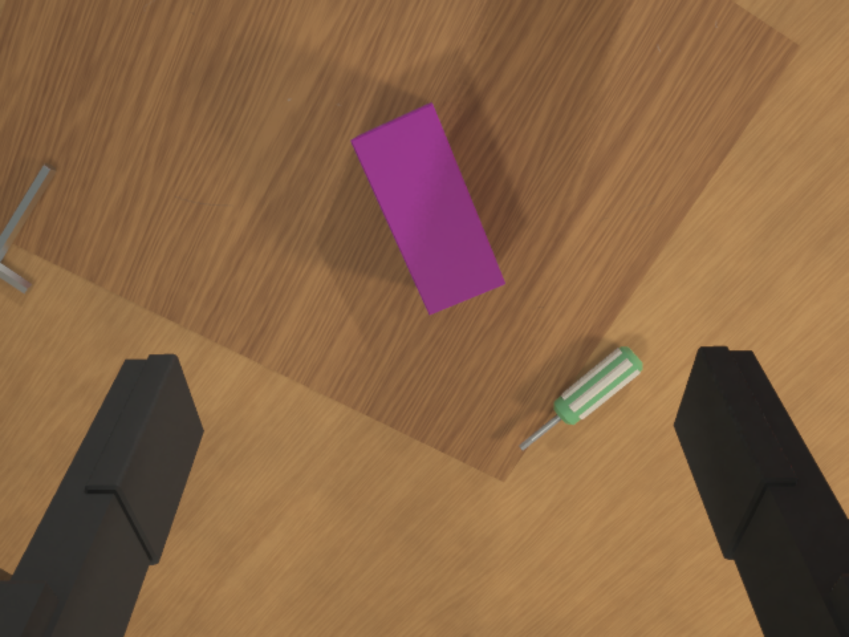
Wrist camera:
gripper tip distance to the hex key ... 37.4 cm
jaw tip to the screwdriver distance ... 31.0 cm
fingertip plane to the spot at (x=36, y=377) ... 22.3 cm
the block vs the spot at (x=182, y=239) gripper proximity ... The block
